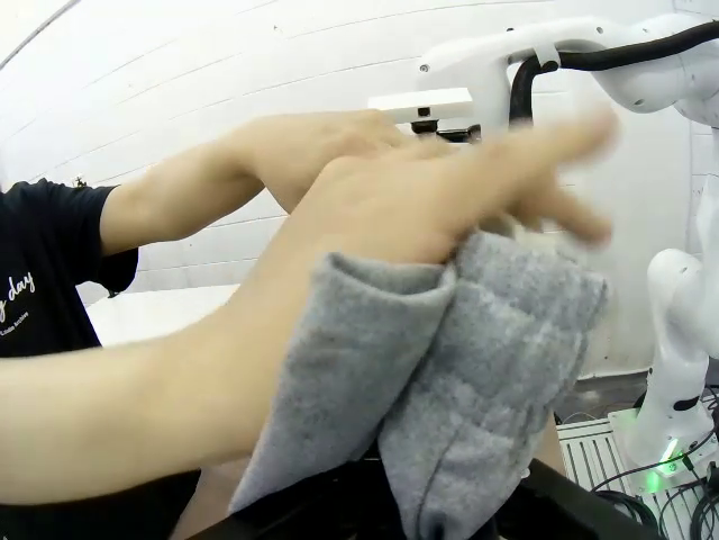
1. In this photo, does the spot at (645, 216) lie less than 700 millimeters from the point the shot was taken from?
no
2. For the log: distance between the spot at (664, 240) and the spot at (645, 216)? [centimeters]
16.4 centimeters
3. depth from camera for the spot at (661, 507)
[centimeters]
49.2 centimeters
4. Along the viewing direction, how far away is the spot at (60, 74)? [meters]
1.696 meters
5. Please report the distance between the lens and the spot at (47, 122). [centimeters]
183.7 centimeters
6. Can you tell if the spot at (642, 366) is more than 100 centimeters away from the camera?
yes
